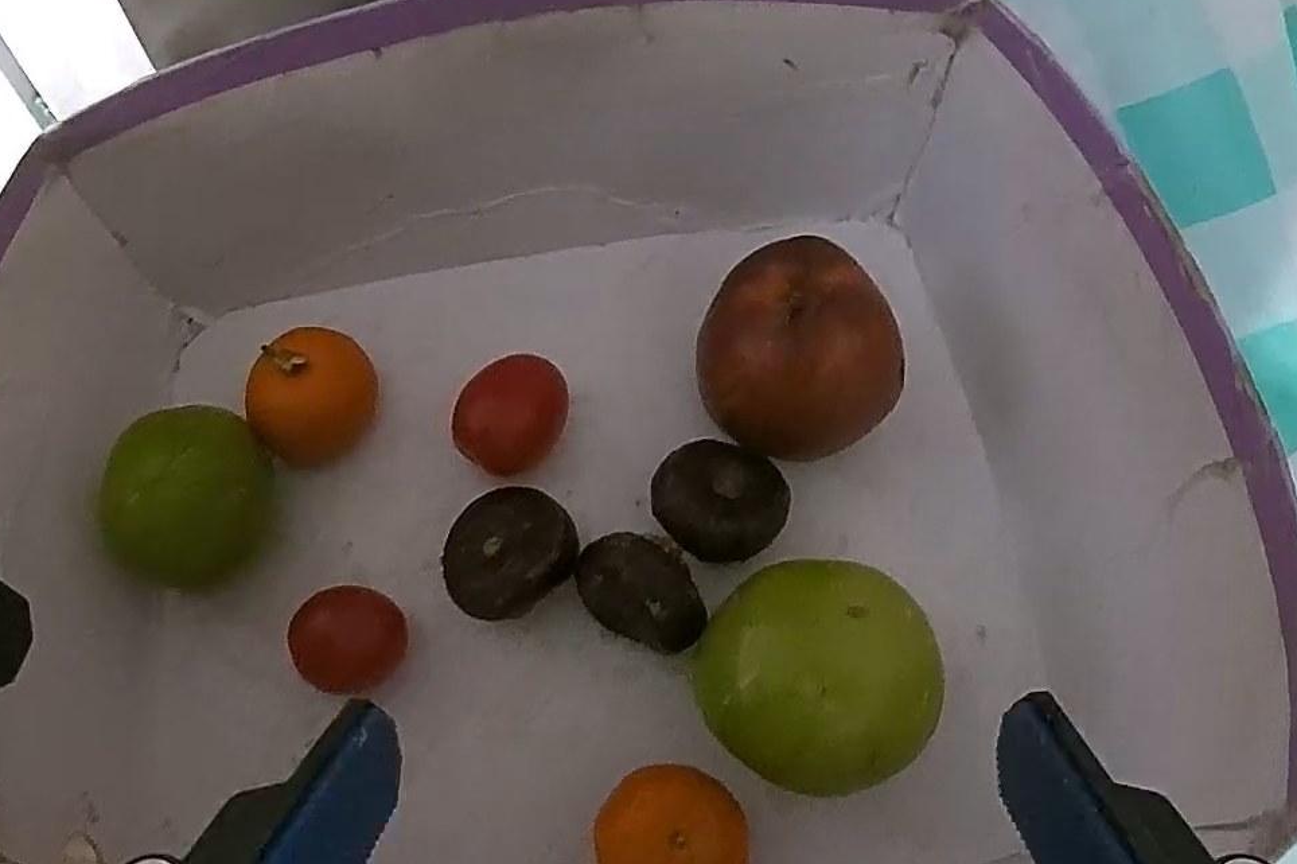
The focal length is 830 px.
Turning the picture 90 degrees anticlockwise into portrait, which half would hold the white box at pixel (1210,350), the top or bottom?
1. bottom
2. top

2

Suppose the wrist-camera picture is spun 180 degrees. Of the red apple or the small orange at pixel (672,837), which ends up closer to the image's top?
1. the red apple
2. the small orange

2

